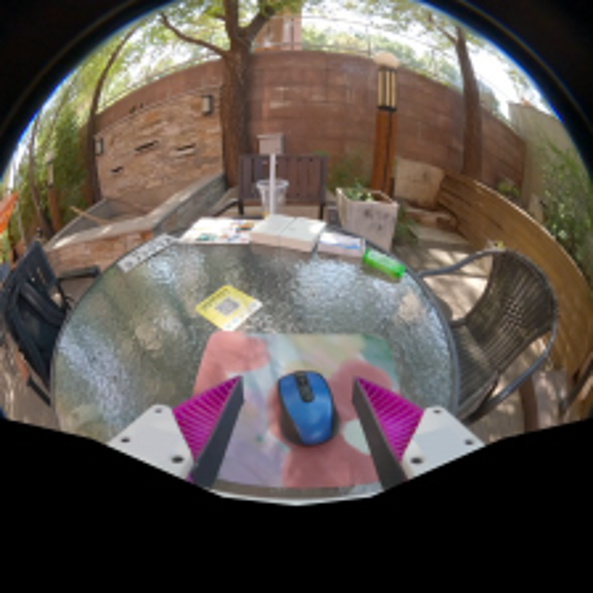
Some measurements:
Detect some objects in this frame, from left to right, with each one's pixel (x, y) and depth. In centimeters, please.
- white book: [207, 228]; 59.3 cm
- yellow QR code card: [228, 308]; 36.3 cm
- colorful mouse pad: [258, 456]; 19.4 cm
- white book: [268, 231]; 52.0 cm
- clear plastic cup: [271, 205]; 59.4 cm
- white book: [300, 234]; 51.1 cm
- wooden bench: [305, 176]; 111.5 cm
- blue computer mouse: [308, 409]; 20.6 cm
- white book: [326, 242]; 50.5 cm
- white planter box: [374, 221]; 166.3 cm
- green plastic object: [379, 260]; 44.7 cm

